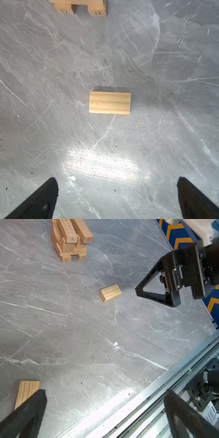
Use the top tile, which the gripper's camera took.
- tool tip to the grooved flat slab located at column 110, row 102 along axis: 10.8 centimeters
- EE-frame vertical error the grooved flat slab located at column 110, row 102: 1.4 centimeters up
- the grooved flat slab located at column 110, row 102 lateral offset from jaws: 0.8 centimeters to the left
